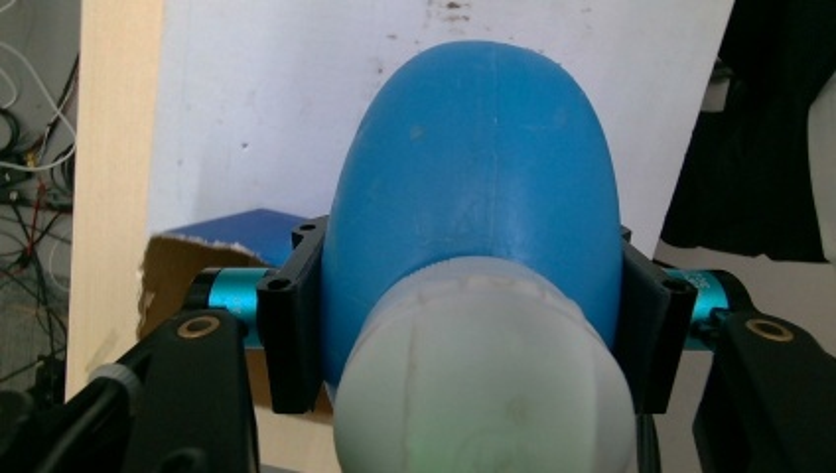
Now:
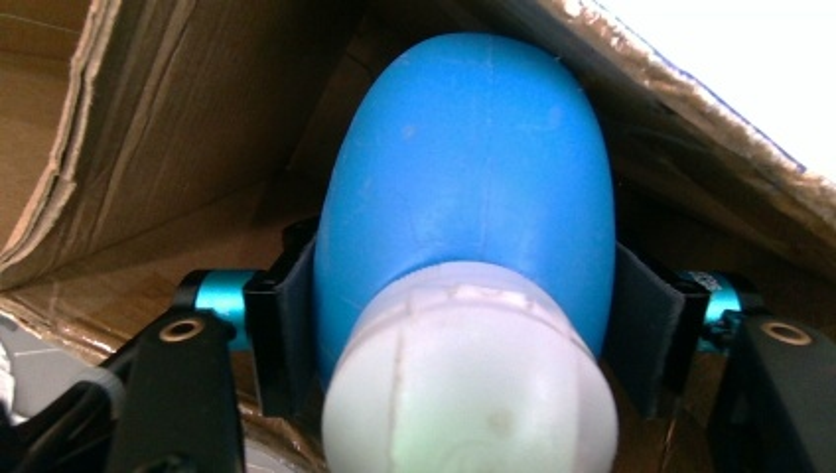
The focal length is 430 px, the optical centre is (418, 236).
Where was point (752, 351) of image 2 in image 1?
on the gripper
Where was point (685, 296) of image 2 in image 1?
on the gripper
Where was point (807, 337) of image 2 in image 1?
on the gripper
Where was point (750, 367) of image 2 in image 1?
on the gripper
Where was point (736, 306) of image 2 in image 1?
on the gripper
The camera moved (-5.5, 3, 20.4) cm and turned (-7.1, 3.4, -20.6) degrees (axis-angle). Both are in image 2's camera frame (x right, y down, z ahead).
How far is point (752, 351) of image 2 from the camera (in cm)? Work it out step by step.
Match in image 1: it moves with the camera, so can't triangulate
Depth ≈ 6.3 cm
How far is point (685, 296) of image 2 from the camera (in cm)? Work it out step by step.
Match in image 1: it moves with the camera, so can't triangulate
Depth ≈ 7.4 cm
